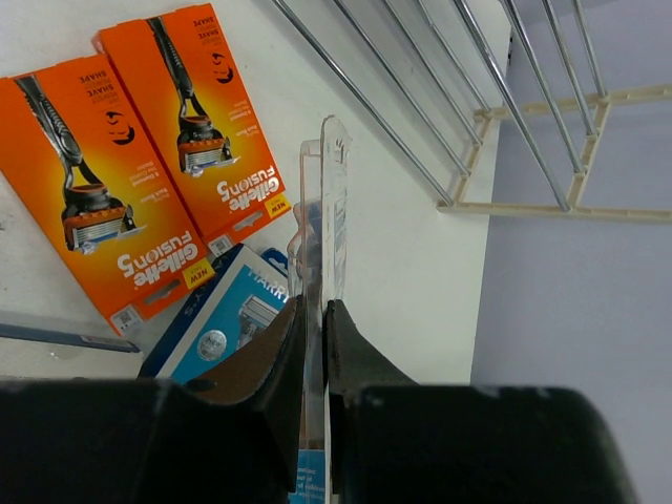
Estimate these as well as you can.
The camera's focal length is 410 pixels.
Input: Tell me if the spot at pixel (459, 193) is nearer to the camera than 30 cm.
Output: Nope.
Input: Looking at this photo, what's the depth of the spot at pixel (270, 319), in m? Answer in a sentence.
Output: The spot at pixel (270, 319) is at a depth of 0.416 m.
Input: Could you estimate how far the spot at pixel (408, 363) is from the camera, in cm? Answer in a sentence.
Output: The spot at pixel (408, 363) is at a depth of 64.6 cm.
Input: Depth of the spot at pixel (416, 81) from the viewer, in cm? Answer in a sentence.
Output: The distance between the lens and the spot at pixel (416, 81) is 56.6 cm.
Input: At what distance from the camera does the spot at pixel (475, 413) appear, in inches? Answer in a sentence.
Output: The estimated depth of the spot at pixel (475, 413) from the camera is 1.2 in.
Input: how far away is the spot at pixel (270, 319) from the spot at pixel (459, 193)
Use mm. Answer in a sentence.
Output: The spot at pixel (459, 193) and the spot at pixel (270, 319) sit about 371 mm from each other.
